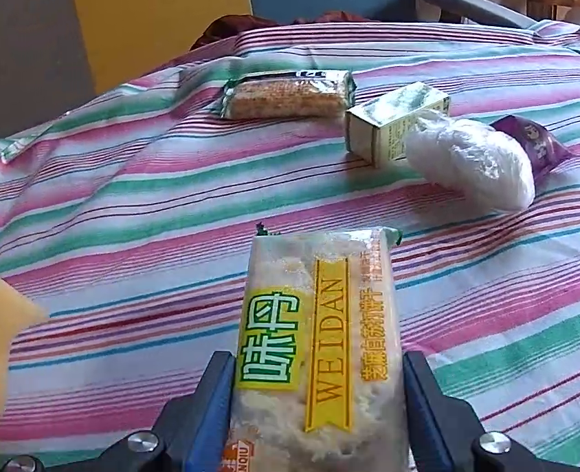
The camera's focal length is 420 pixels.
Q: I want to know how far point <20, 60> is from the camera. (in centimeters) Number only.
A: 77.4
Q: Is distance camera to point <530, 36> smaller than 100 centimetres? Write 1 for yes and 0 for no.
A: 1
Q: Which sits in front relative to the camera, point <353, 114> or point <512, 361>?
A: point <512, 361>
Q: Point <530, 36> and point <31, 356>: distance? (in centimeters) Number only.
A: 62.5
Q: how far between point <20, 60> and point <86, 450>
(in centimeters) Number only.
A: 97.4
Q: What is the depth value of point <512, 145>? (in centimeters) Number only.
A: 19.1
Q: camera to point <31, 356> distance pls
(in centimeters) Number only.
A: 17.3
